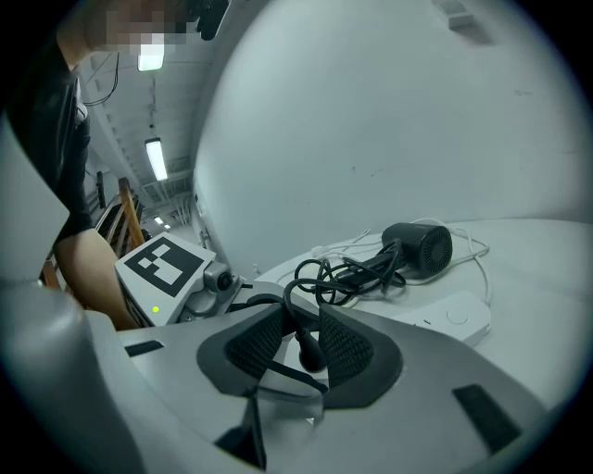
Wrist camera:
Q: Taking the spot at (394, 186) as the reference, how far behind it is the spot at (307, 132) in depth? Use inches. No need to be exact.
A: 5 inches
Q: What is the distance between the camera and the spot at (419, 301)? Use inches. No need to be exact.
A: 6 inches
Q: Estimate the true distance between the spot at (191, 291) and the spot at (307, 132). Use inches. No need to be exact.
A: 24 inches
